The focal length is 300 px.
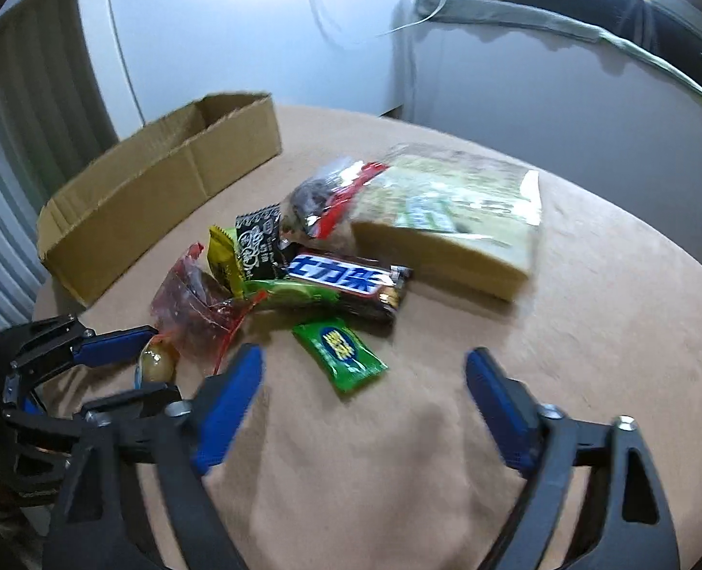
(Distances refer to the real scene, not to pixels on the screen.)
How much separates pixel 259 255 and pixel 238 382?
0.07 m

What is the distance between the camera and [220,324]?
0.13 meters

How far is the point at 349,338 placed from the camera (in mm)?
140

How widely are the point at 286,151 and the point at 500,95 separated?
0.54 meters

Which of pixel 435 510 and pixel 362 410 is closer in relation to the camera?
pixel 435 510

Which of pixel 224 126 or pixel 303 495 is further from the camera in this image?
pixel 224 126

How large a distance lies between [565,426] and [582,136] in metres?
0.67

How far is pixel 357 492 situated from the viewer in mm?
100

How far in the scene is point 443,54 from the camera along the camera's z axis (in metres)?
0.51

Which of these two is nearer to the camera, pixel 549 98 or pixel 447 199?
pixel 447 199

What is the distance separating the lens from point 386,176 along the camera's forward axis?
0.17 m

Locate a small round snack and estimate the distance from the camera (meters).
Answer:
[156,361], 0.125 meters

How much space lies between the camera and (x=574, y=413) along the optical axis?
10.6 cm

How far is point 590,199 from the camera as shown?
0.658 ft

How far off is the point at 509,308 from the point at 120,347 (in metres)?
0.23

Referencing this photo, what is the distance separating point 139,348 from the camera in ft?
0.47

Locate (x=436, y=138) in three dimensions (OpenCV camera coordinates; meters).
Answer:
(0.088, -0.151, 0.272)

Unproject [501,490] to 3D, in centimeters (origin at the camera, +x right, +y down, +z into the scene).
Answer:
(6.2, 8.8, 9.1)
